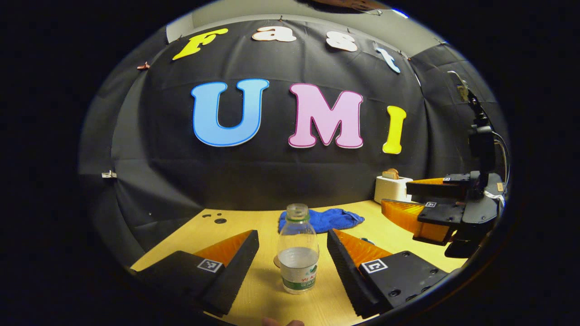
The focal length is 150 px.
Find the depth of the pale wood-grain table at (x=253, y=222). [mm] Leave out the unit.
532
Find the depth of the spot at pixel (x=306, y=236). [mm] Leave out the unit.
167
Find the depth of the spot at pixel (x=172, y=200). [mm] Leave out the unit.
518
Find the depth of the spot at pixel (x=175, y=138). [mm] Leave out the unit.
462
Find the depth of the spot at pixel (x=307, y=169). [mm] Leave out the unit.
604
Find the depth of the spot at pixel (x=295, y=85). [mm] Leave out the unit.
509
